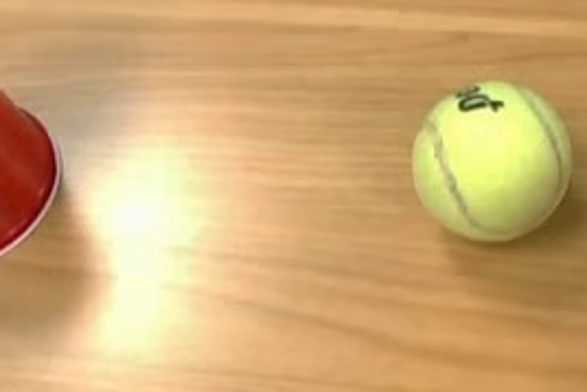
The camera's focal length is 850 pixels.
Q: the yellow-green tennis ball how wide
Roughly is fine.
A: 6 cm.
